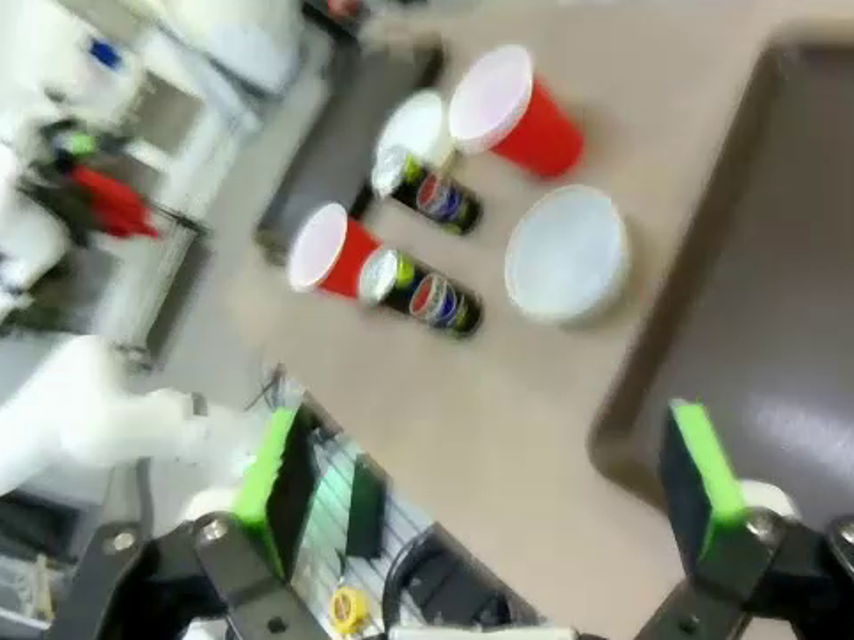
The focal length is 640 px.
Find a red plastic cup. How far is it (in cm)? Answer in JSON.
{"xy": [502, 107], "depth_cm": 55.7}
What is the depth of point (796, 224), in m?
0.421
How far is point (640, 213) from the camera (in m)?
0.533
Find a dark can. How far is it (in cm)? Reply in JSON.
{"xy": [395, 282], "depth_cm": 54.6}
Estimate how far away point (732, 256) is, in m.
0.449
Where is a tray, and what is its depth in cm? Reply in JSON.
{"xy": [846, 309], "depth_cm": 37.0}
